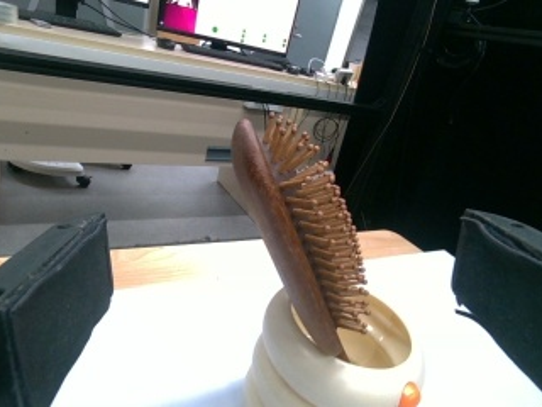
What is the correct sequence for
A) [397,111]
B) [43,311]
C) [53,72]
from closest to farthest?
1. [43,311]
2. [53,72]
3. [397,111]

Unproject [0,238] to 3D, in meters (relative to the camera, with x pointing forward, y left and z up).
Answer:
(1.265, 0.989, -0.128)

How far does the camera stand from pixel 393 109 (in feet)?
4.46

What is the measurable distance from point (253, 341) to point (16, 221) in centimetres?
144.6

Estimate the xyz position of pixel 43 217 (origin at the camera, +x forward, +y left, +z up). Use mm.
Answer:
(1440, 938, -60)

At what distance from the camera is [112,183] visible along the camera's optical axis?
6.070 ft

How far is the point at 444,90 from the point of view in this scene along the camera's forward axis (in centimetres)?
138.6

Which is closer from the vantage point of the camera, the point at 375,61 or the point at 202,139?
the point at 375,61

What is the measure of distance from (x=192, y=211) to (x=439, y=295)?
4.785 ft

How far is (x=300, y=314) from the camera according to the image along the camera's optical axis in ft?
0.62

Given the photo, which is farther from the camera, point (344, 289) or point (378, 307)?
point (378, 307)

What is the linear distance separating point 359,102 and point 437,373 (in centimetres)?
116.5

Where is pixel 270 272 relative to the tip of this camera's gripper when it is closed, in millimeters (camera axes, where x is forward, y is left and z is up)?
(323, 3, -74)

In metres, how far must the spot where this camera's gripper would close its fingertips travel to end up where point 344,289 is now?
0.07

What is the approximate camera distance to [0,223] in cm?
134.1

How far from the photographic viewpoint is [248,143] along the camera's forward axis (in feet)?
0.50

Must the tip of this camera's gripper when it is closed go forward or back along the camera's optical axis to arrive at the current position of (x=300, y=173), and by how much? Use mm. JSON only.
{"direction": "forward", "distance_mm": 41}

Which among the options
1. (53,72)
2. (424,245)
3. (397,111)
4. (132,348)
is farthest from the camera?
(424,245)

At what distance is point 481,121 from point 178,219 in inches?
50.05

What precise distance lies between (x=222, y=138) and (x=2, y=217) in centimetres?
93.1

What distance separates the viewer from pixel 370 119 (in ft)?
4.58

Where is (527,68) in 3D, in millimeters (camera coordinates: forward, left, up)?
(1178, -781, 412)

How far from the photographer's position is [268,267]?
44.7cm

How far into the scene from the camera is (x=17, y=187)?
159.3cm

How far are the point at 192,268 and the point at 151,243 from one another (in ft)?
3.73

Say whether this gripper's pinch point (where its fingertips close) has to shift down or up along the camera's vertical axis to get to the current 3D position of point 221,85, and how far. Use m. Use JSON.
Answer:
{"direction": "up", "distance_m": 0.348}

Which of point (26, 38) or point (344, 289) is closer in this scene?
point (344, 289)
